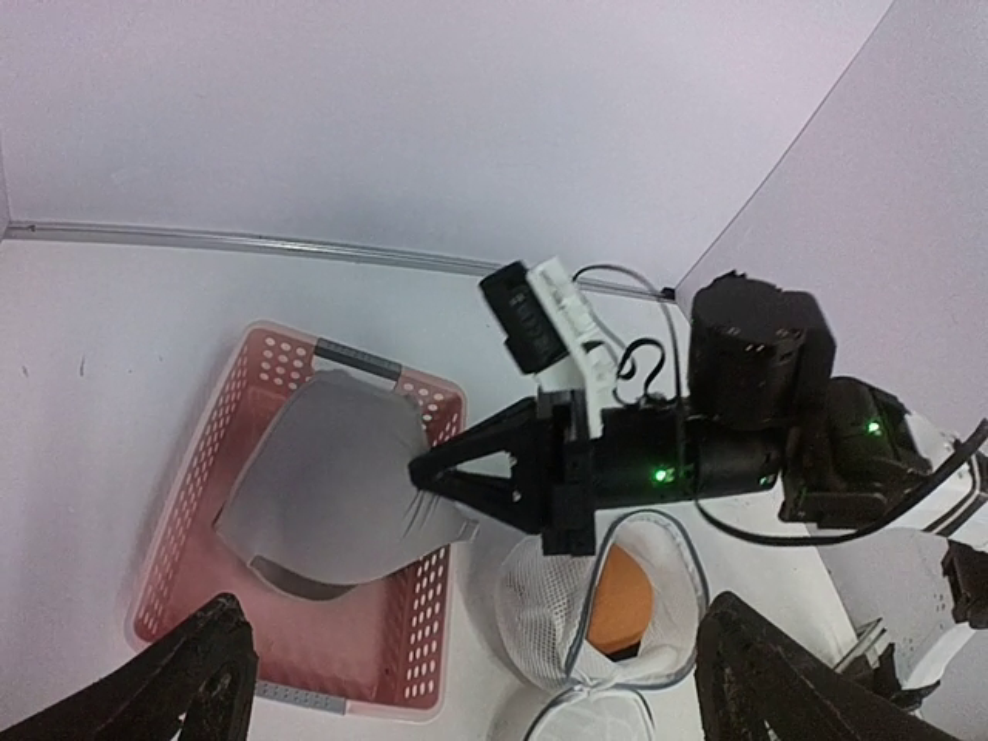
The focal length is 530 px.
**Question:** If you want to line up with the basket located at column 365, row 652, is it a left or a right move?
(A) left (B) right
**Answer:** (A)

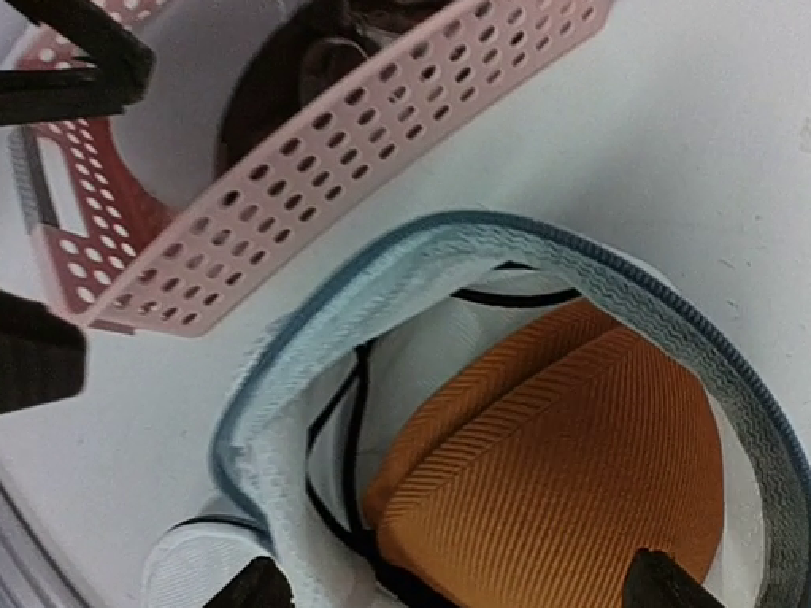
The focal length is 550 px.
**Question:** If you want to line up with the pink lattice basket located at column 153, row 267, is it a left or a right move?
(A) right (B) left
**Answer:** (B)

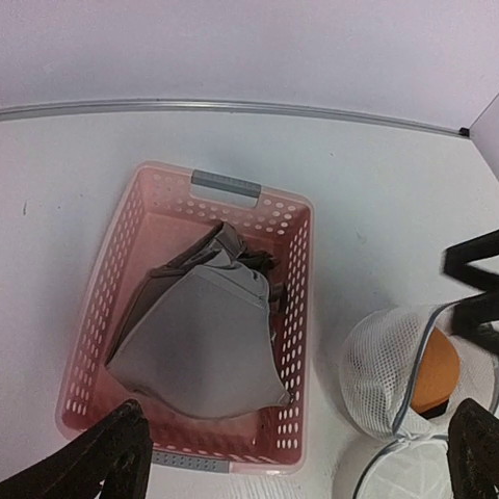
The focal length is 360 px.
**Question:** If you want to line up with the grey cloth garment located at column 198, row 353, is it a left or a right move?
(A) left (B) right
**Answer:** (A)

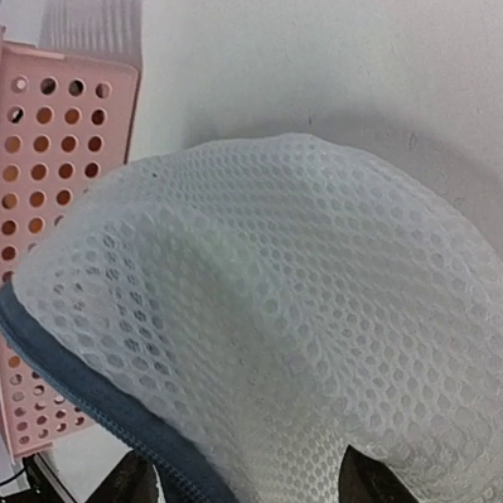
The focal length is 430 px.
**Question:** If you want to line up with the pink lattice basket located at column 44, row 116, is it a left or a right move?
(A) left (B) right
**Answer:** (A)

